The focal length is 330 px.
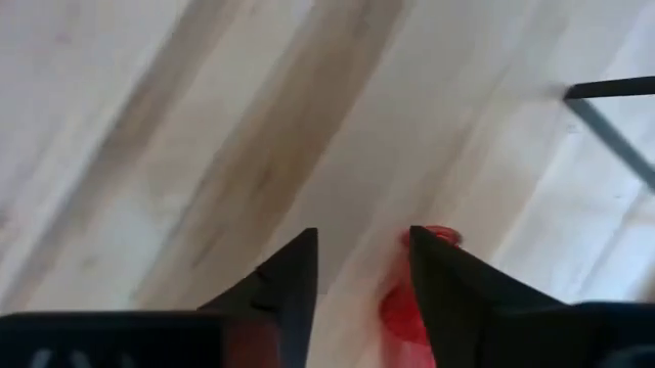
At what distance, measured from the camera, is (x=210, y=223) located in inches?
6.36

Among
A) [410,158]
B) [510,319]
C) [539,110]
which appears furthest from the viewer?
[539,110]

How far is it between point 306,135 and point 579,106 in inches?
7.28

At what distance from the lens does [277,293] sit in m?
0.064

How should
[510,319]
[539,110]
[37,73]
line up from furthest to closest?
[539,110] → [37,73] → [510,319]

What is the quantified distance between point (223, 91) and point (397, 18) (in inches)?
3.81

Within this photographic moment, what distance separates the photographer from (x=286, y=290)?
6.5 cm

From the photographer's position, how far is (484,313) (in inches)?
2.39

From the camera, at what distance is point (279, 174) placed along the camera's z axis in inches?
6.60

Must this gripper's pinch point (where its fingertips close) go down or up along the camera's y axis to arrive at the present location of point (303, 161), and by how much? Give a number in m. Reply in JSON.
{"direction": "up", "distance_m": 0.030}

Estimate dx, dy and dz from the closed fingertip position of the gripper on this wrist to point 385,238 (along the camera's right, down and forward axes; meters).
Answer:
(0.019, 0.013, 0.082)

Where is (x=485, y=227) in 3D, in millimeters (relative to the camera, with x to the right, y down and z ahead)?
(96, 28, 211)

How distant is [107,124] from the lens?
14.2 centimetres

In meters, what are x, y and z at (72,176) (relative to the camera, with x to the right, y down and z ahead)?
(-0.113, -0.003, 0.142)

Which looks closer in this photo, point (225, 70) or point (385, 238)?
point (225, 70)

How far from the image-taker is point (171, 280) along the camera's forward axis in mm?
161

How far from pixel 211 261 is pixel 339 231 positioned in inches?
2.66

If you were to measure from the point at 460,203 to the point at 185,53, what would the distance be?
16.8 centimetres

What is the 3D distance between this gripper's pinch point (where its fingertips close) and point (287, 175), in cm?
7.3

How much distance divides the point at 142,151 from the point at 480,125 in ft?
0.596

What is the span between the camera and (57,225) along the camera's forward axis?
0.143 meters

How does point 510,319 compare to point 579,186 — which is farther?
point 579,186

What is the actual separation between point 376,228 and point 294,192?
52 mm

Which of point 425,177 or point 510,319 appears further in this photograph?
point 425,177

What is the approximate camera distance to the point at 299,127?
167mm

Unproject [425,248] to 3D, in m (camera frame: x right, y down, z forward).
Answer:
(0.024, 0.017, 0.088)

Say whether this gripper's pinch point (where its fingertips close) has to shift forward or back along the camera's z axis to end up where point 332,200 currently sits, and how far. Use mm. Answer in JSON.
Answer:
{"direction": "forward", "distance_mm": 69}
